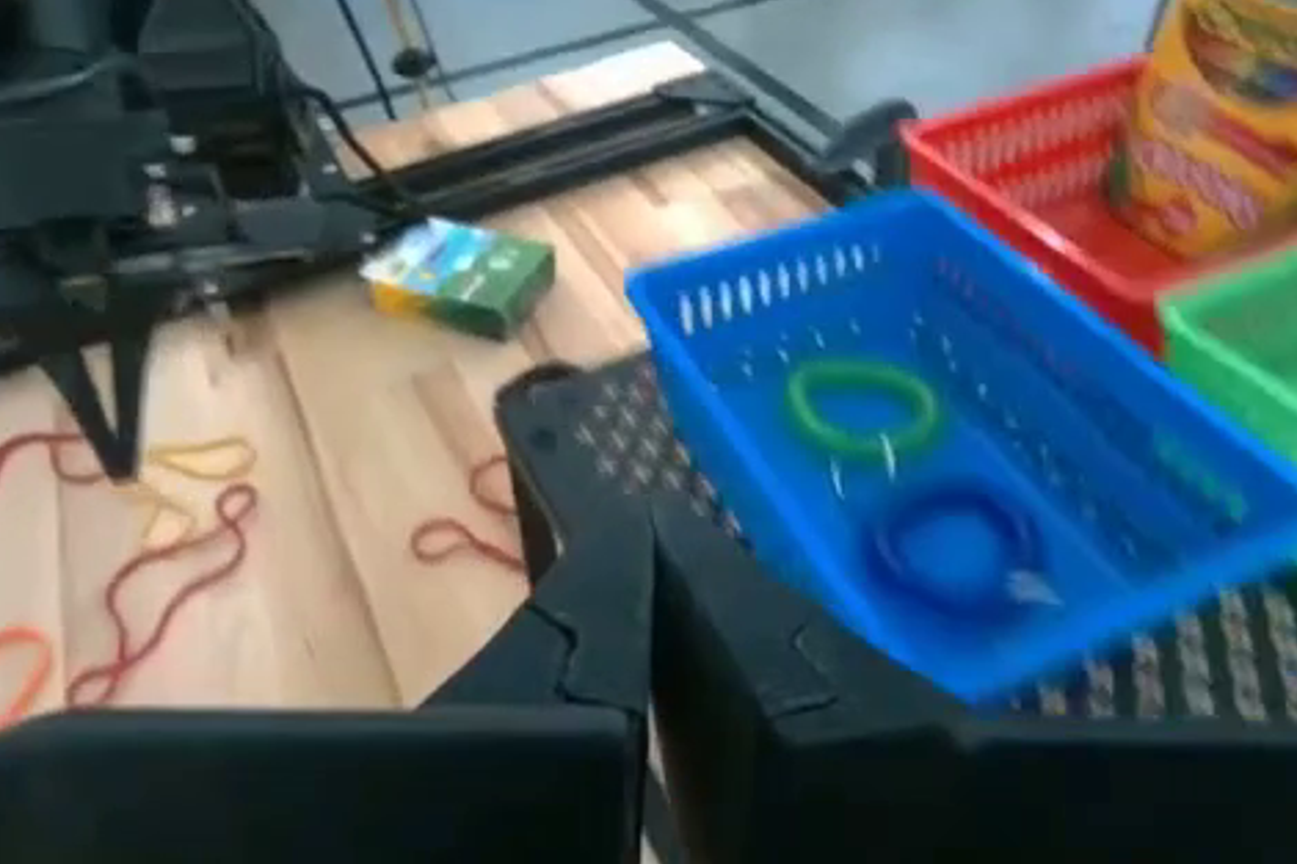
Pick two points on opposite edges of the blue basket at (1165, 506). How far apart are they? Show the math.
Physical size ≈ 15.4 cm
Edge pixels: (695, 257), (1162, 618)
Apparent size = sqrt((1162 - 695)^2 + (618 - 257)^2) = 590 px
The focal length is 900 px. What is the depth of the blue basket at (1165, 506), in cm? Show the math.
Depth = focal length * physical size / apparent size = 900 * 15.4 / 590 = 23.5 cm
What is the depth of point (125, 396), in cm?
33.6
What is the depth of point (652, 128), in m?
0.699
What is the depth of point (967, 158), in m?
0.339
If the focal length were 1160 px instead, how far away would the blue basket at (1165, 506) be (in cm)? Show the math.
Depth = focal length * physical size / apparent size = 1160 * 15.4 / 590 = 30.3 cm
